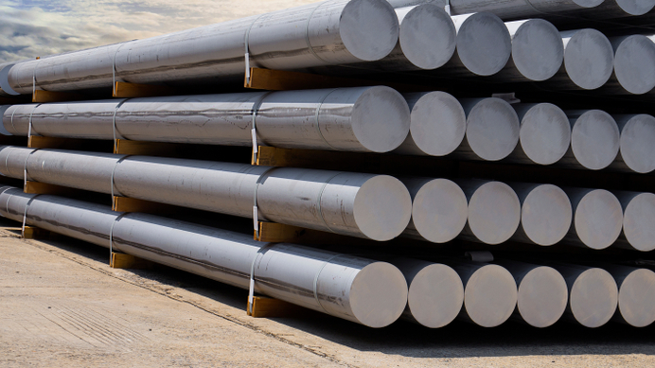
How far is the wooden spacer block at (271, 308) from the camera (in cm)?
582.4
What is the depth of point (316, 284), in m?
5.082
